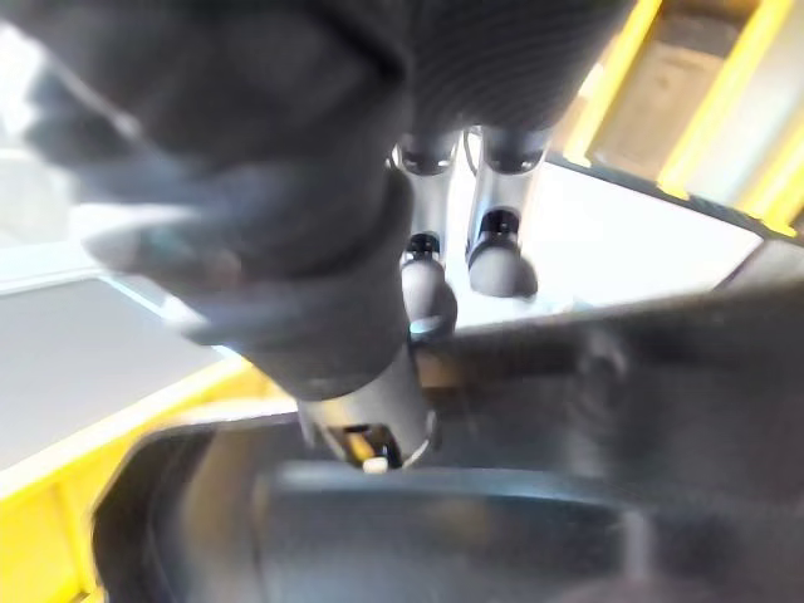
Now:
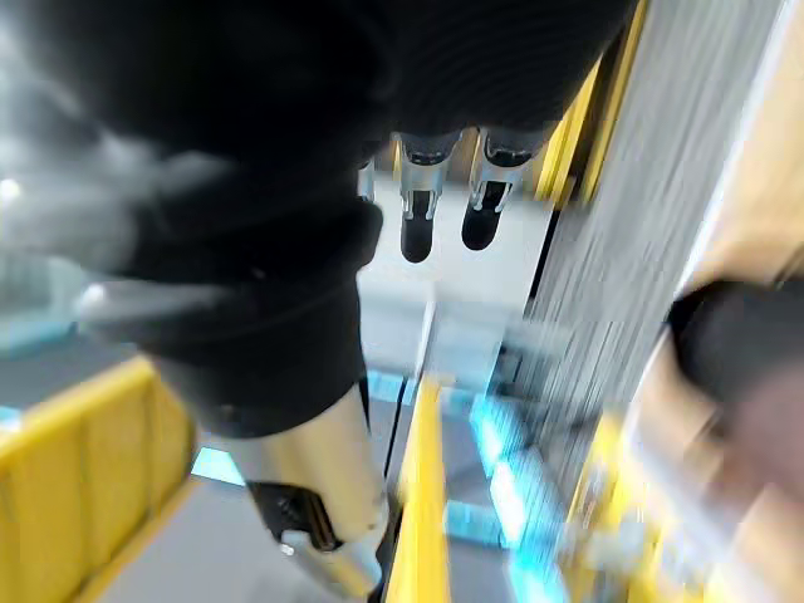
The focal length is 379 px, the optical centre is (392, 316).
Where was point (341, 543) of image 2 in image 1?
on the gripper
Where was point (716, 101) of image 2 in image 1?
out of view
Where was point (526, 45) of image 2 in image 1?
on the gripper
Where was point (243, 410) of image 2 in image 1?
on the gripper
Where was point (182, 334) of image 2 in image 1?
on the gripper
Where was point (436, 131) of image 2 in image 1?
on the gripper
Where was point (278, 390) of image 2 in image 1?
on the gripper
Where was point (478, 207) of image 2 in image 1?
on the gripper
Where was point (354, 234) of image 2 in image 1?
on the gripper
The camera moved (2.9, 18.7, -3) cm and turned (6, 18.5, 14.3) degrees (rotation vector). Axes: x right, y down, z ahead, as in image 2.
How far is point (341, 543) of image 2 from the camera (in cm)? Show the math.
In image 1: it moves with the camera, so can't triangulate
Estimated depth: about 10.2 cm
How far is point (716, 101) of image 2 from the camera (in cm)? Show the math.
In image 1: out of view, so can't triangulate
Estimated depth: about 101.5 cm
